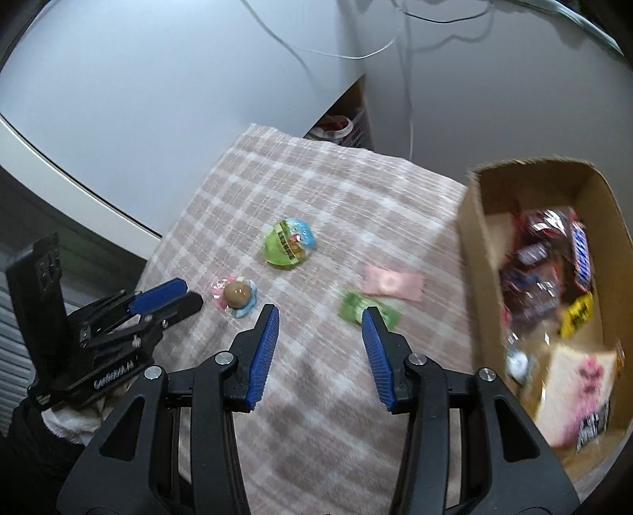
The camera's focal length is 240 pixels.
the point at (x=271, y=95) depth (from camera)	36.4 cm
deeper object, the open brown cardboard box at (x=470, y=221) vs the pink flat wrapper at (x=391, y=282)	the pink flat wrapper
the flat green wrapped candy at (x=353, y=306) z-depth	19.1 cm
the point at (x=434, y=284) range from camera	18.0 cm
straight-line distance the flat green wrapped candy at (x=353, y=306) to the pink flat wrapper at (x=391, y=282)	3.6 cm
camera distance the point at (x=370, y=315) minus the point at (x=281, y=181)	-16.2 cm
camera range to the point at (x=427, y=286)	18.1 cm
